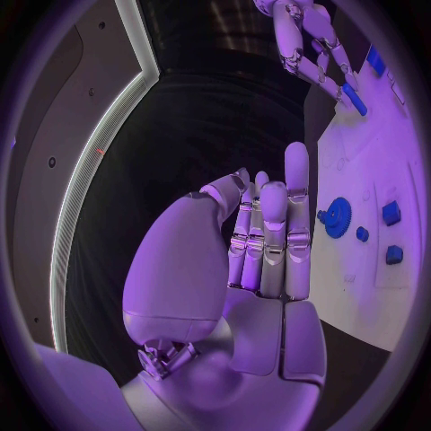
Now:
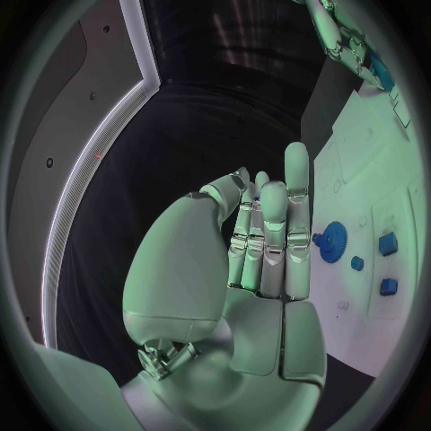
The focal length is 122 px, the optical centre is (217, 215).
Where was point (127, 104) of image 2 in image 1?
[127, 97]
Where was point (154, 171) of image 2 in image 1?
[158, 160]
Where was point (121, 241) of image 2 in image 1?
[127, 232]
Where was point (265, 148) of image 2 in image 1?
[268, 132]
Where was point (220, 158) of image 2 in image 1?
[223, 144]
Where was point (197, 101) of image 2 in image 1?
[197, 88]
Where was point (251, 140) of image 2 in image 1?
[254, 125]
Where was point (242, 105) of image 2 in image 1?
[244, 91]
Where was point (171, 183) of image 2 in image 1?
[175, 171]
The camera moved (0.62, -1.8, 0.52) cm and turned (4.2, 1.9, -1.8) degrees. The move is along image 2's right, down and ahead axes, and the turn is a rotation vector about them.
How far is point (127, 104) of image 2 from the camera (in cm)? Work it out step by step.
Match in image 1: (127, 97)
Lens distortion: too large to triangulate
Depth ≈ 94.7 cm
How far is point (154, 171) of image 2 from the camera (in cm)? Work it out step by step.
Match in image 1: (158, 160)
Lens distortion: too large to triangulate
Depth ≈ 79.9 cm
